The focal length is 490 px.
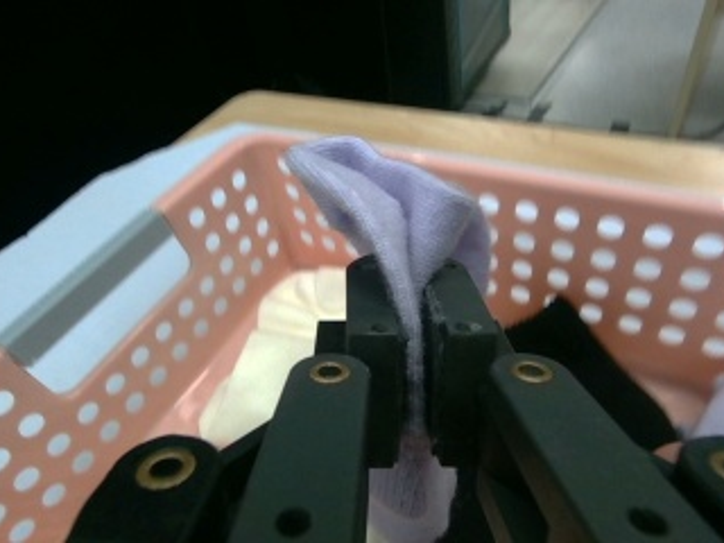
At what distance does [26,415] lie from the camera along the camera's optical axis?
0.18 metres

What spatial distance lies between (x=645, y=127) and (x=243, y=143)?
57.90 inches

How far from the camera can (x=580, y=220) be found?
0.582ft

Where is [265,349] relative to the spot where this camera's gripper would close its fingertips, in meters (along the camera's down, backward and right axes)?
(0.029, -0.109, -0.052)

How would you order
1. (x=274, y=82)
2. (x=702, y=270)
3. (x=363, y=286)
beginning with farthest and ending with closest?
(x=274, y=82) → (x=702, y=270) → (x=363, y=286)

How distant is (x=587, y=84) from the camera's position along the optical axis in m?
1.59

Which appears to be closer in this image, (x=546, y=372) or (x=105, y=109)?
(x=546, y=372)

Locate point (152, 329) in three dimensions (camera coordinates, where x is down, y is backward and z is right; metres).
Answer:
(0.026, -0.219, -0.093)

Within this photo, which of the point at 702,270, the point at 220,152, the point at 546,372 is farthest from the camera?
the point at 220,152

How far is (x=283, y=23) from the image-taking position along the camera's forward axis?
1290 millimetres

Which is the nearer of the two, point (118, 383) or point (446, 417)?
point (446, 417)

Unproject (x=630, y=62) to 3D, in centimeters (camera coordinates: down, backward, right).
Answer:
(-70.3, -163.6, 90.0)

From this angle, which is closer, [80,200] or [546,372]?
[546,372]

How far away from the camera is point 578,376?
0.643 feet

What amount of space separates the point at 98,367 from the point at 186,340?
0.04 meters

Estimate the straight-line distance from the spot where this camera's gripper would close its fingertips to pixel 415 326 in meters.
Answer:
0.02

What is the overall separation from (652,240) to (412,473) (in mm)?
125

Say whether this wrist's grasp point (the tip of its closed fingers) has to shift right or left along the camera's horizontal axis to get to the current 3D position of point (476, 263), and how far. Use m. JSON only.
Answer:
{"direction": "right", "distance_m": 0.019}

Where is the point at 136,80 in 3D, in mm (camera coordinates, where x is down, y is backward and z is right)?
(-447, -1143, -526)

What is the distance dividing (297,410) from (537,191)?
144 mm

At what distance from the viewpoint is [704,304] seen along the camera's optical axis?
0.17 meters

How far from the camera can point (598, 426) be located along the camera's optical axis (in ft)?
0.20

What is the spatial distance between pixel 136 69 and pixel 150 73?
0.04 m

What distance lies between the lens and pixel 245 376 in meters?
0.21

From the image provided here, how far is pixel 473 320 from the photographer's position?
81 millimetres

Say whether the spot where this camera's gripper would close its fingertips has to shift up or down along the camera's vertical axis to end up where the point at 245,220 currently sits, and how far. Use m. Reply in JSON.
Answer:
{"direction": "up", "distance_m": 0.032}

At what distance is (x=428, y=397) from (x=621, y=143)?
1.081 ft
